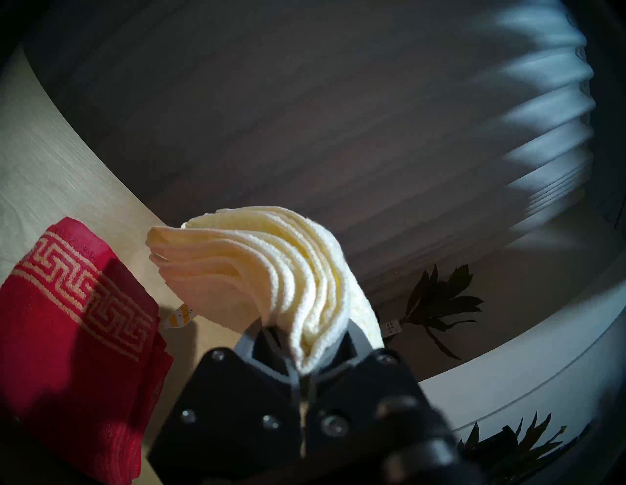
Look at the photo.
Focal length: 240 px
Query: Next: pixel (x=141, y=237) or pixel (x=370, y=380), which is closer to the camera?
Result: Pixel (x=370, y=380)
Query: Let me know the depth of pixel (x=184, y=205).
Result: 0.95 metres
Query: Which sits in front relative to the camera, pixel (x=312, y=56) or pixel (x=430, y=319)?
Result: Pixel (x=312, y=56)
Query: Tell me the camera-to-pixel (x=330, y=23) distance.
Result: 0.63 metres
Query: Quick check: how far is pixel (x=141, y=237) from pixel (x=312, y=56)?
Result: 0.73 metres
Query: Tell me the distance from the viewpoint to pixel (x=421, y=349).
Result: 1.27 metres
